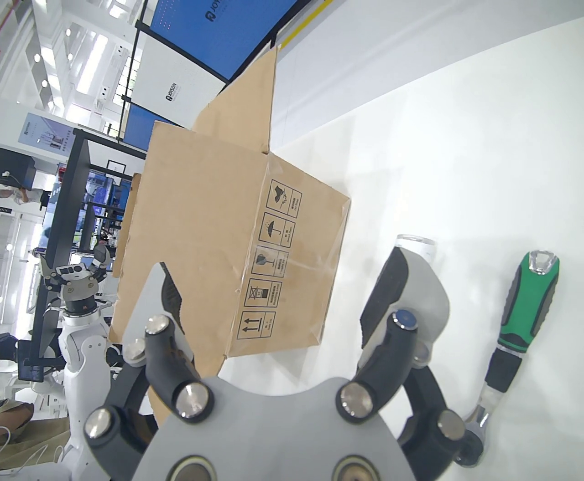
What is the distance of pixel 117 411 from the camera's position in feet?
0.222

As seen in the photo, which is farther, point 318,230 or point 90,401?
point 90,401

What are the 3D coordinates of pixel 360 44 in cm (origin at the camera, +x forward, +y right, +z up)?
(127.9, 45.3, 120.7)

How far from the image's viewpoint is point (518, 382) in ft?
0.563

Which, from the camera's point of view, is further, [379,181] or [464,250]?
[379,181]

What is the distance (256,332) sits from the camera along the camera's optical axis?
10.76 inches

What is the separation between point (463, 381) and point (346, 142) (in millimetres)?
357

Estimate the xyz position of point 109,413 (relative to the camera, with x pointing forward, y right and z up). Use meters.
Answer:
(0.067, -0.057, -0.056)

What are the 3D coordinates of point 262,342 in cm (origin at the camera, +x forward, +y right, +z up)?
(28.2, -3.2, -13.3)

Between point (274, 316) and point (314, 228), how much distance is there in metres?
0.128

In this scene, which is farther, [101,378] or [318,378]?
[101,378]

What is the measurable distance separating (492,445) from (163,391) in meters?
0.284

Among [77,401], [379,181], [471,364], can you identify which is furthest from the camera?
[77,401]

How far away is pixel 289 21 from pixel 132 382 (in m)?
2.827

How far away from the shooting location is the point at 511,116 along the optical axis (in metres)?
0.203

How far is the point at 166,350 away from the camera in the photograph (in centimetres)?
7.1

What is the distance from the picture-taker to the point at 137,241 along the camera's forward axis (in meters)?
0.220

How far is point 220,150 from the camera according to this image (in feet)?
0.778

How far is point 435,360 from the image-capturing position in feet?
0.742

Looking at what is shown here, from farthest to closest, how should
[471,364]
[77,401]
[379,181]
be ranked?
1. [77,401]
2. [379,181]
3. [471,364]

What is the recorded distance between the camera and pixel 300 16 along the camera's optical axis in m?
1.896

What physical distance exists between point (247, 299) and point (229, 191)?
0.416 ft

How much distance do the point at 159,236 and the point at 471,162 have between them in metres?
0.344
